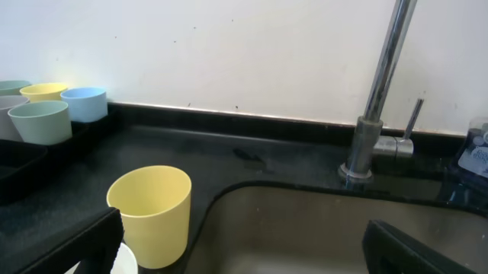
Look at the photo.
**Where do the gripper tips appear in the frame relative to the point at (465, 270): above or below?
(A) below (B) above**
B

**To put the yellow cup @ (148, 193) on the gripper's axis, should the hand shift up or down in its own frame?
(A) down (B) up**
A

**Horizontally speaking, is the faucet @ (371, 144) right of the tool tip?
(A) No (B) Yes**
B

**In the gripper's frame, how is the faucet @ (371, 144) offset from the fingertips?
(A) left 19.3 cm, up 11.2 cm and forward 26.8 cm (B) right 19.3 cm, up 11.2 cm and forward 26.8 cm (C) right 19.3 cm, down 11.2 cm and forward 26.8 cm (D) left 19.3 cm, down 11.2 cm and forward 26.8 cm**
C

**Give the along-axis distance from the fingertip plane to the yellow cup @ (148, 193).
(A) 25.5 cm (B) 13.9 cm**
B

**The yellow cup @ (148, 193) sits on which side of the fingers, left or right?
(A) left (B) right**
A

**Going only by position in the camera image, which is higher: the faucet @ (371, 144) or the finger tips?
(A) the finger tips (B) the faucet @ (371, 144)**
B

